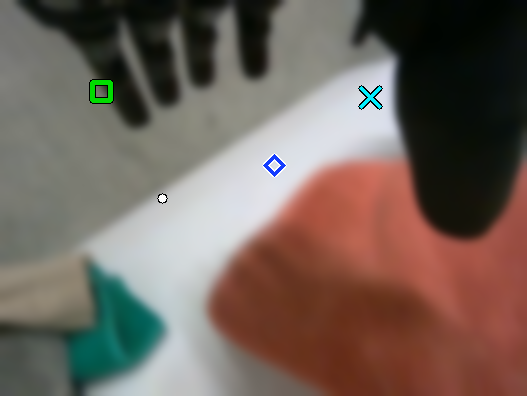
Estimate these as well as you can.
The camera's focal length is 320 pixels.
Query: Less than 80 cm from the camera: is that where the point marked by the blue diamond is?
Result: yes
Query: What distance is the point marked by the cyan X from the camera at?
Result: about 58.9 cm
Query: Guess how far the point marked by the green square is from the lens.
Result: about 58.9 cm
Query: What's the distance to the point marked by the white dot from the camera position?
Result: about 62.6 cm
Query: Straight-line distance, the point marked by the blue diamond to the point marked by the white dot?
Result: about 25.0 cm
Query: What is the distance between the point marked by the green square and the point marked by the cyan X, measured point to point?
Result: about 49.3 cm
